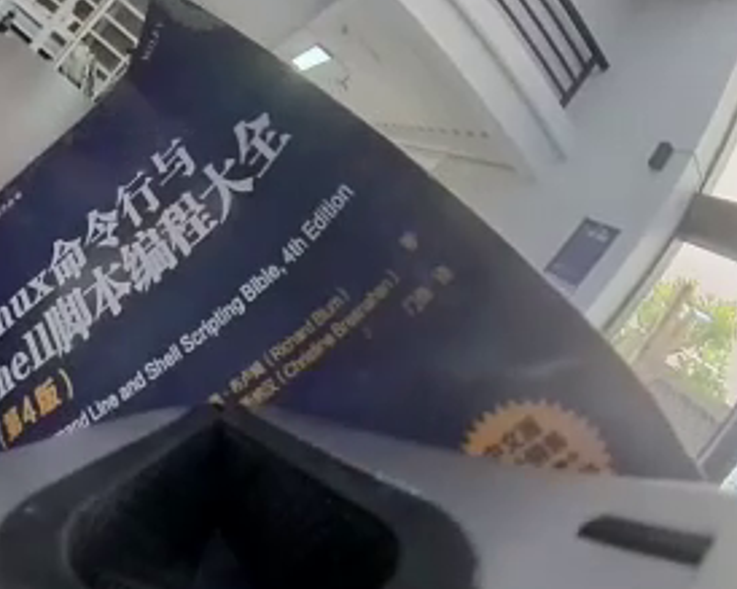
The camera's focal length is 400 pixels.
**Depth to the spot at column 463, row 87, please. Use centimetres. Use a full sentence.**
In this image, the depth of the spot at column 463, row 87 is roughly 278.4 cm.

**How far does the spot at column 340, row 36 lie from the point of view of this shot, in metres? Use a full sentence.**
The depth of the spot at column 340, row 36 is 3.703 m.

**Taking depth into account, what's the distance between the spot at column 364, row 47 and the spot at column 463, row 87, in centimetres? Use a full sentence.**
Measured point to point, the spot at column 364, row 47 and the spot at column 463, row 87 are 150.7 cm apart.

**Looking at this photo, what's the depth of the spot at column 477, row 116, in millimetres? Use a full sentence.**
The spot at column 477, row 116 sits 3026 mm from the camera.

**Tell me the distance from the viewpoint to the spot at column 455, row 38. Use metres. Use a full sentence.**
The z-distance from the camera to the spot at column 455, row 38 is 2.510 m.

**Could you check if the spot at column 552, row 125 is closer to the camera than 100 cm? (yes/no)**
No

